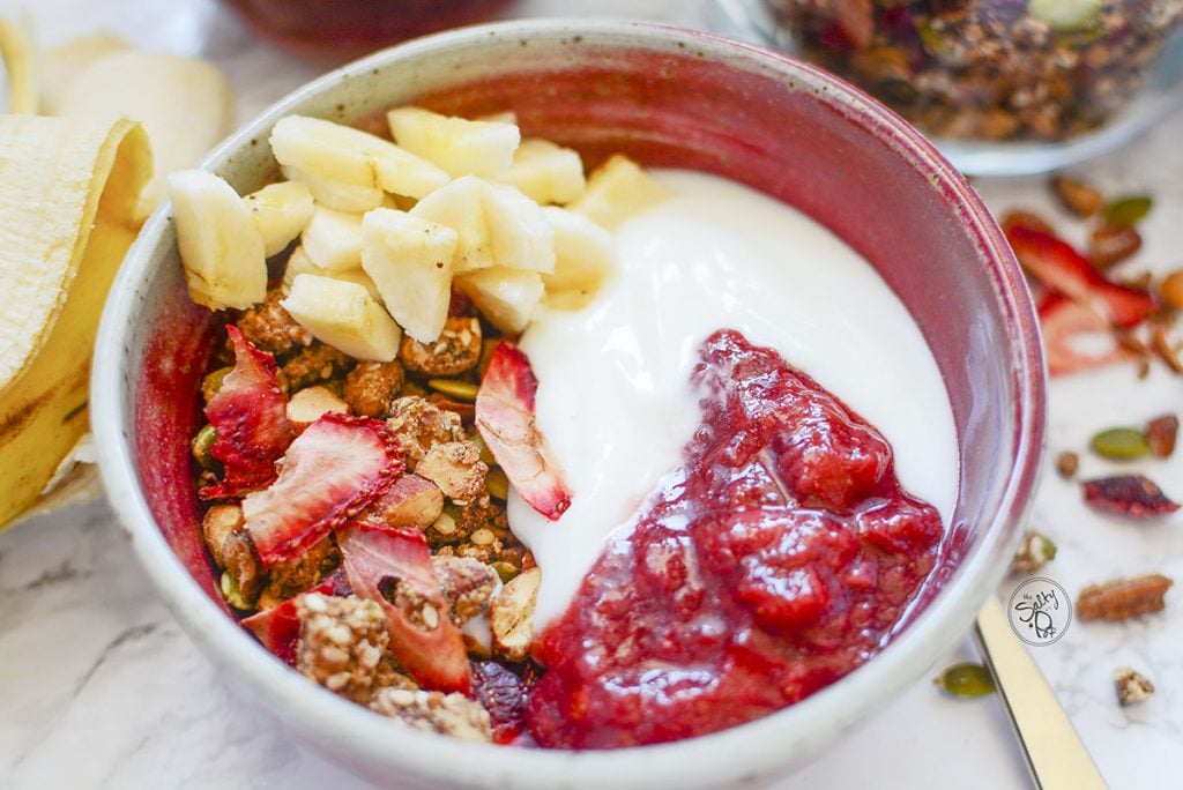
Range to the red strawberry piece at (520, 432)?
26.0 cm
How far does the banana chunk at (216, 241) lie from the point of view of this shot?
25.2 cm
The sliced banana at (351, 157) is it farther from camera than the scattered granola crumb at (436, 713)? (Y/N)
Y
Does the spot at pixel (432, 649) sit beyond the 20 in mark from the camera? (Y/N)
N
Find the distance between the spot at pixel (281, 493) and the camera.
24.4 cm
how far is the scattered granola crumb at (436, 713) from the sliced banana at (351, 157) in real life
8.8 cm
